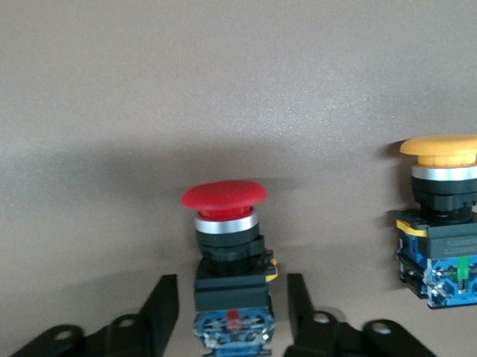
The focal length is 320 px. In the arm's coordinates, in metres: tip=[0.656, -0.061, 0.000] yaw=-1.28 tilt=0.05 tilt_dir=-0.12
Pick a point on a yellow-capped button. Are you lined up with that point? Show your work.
Yellow-capped button: at (449, 212)
Where the gripper would land: (231, 289)
Gap right in the image ≈ 0.099 m
Gap up in the image ≈ 0.042 m
Image right, in the arm's axes = (cos(yaw), sin(yaw)) = (cos(-1.28), sin(-1.28)) = (0.287, -0.958)
Image up, in the arm's axes = (-sin(yaw), cos(yaw)) = (0.958, 0.287)
Move = gap right * image right + gap up * image up = 0.099 * (0.287, -0.958) + 0.042 * (0.958, 0.287) = (0.069, -0.083) m
New position = tip + move = (0.656, -0.061) + (0.069, -0.083) = (0.725, -0.144) m
Length of the move = sqrt(0.069^2 + (-0.083)^2) = 0.108 m
Lined up (within 0.02 m)? 0.108 >= 0.02, so no
